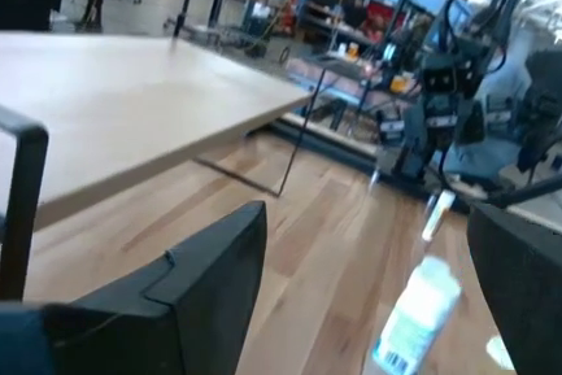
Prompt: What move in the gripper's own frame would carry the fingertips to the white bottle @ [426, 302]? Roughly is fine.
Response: It's 6 centimetres to the right, 16 centimetres down and 17 centimetres forward.

